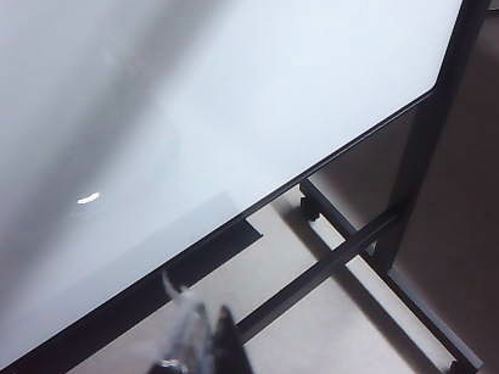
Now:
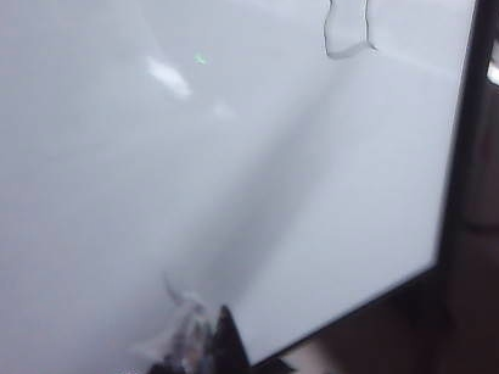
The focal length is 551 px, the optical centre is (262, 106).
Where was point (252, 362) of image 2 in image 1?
[213, 231]
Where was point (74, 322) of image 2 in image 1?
out of view
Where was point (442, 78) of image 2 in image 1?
out of view
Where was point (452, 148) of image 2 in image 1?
out of view
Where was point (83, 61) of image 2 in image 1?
out of view
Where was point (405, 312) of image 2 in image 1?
hidden
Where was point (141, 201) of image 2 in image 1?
out of view
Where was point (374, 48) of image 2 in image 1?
out of view
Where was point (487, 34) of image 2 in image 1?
out of view
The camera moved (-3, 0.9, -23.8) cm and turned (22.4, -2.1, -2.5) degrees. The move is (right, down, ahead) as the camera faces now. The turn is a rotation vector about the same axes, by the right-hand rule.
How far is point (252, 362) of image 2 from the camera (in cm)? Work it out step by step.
Same point in image 1: (213, 231)
Lens distortion: small
Without the rotation = (213, 231) rotated by (-22.4, 2.1, 2.5) degrees = (214, 491)
Parallax in y = 491 − 362 = 129 px
Pixels from centre = 491 − 106 = 385 px
Depth = (focal length × move down − pixels from centre × move ahead) ÷ parallax = (551 × 0.9 − 385 × (-23.8)) ÷ 129 = (495.9 − (-9163)) ÷ 129 = 9658.9 ÷ 129 = 74.9 cm
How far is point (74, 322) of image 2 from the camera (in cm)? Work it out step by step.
Same point in image 1: out of view, so can't triangulate
Depth ≈ 55.0 cm
